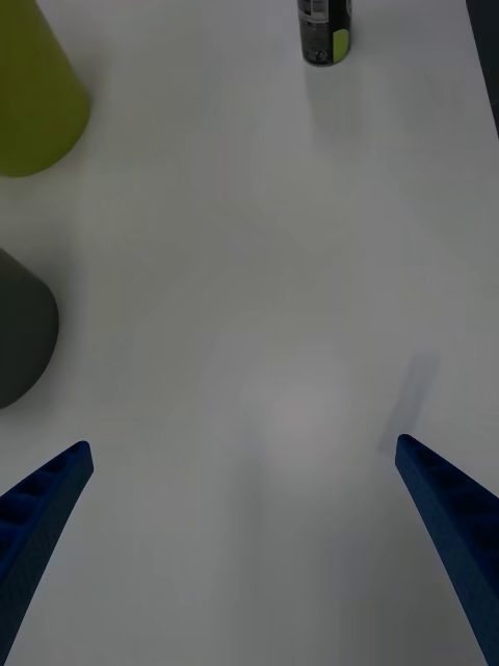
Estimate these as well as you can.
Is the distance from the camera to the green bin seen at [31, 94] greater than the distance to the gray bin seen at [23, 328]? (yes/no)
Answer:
Yes.
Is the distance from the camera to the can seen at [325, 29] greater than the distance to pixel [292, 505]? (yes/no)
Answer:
Yes.
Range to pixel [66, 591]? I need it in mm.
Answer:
331
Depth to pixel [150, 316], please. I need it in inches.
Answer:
15.7
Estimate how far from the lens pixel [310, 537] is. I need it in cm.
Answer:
30.7
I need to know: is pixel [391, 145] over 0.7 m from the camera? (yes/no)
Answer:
No.
